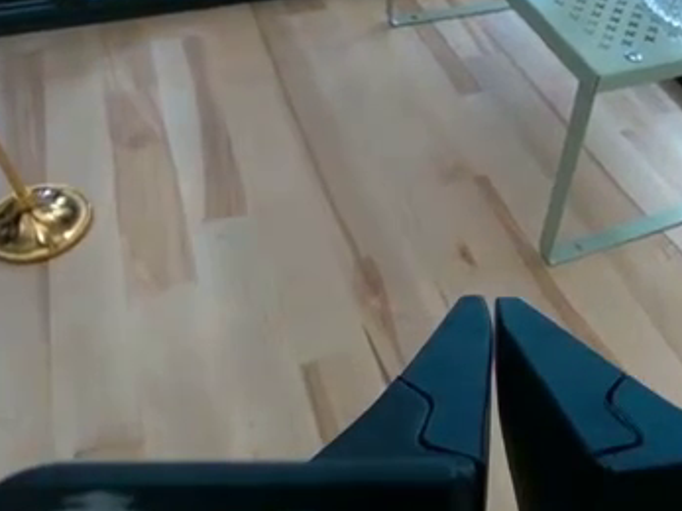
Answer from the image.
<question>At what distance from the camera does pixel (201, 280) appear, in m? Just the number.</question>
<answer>0.430</answer>
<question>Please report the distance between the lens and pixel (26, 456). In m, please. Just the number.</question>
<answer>0.364</answer>
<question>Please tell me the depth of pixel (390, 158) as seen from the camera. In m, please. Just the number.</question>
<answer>0.498</answer>
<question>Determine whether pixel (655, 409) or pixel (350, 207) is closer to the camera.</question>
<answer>pixel (655, 409)</answer>
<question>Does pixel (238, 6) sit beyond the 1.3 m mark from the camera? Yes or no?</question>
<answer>No</answer>
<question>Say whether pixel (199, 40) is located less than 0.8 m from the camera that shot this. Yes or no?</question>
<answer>Yes</answer>
